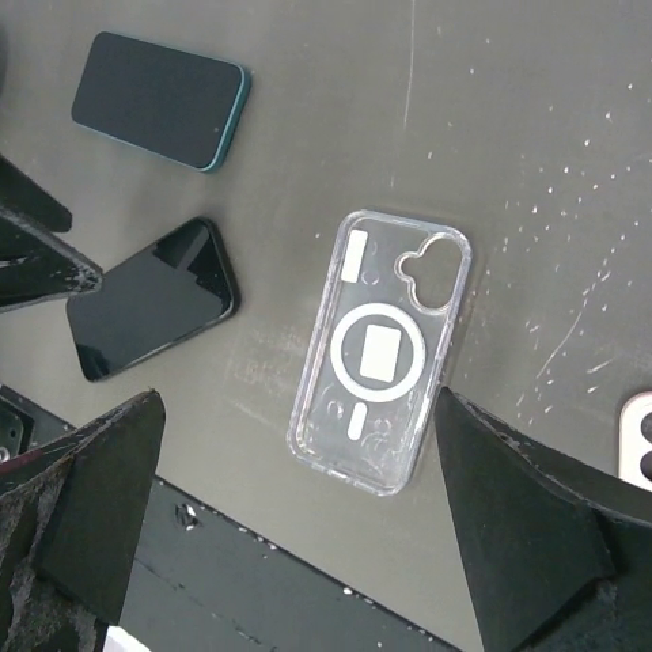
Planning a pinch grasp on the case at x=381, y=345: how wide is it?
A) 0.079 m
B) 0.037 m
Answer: A)
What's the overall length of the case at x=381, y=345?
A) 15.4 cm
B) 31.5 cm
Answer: A)
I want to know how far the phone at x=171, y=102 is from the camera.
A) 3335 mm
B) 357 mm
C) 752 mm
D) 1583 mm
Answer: B)
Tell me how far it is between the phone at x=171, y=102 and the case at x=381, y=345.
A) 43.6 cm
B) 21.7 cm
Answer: B)
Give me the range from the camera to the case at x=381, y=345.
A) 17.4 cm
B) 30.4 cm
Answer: B)
